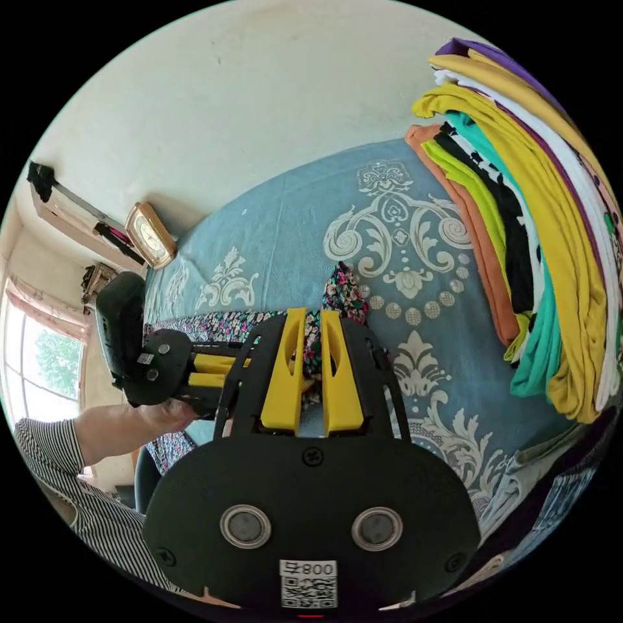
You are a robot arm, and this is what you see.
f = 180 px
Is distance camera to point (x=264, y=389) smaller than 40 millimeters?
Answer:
No
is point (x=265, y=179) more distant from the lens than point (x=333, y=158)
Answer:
Yes
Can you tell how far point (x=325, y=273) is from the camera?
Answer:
277 millimeters
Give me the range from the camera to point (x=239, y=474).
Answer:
38 millimeters
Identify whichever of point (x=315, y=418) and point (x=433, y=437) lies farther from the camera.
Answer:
Point (x=315, y=418)
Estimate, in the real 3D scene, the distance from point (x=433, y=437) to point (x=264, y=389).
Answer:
194 millimeters
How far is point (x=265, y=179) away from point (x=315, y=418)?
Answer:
680 millimeters
